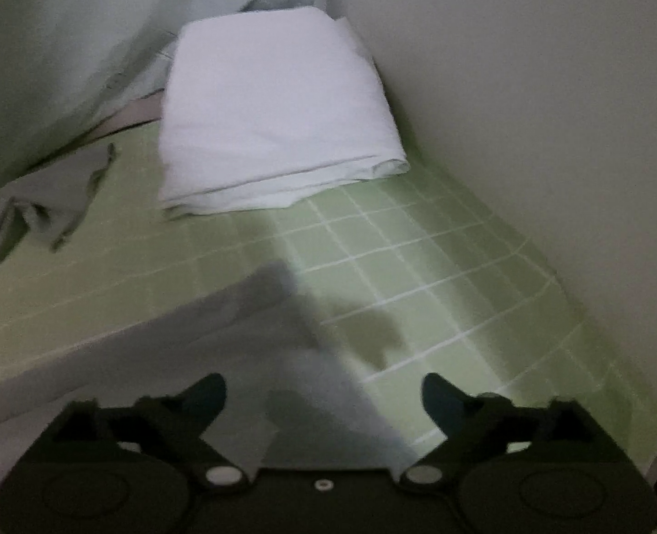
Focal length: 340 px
What's the depth of point <220, 153> in this frame (mm)? Format: JSON
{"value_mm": 279}
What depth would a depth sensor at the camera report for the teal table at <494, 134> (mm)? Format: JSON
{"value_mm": null}
Depth estimate for the folded white sheet at <274, 112>, please. [mm] Format: JSON
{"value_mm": 296}
So how far is point <248, 132> from point <407, 261> (mm)? Format: JSON
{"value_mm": 179}
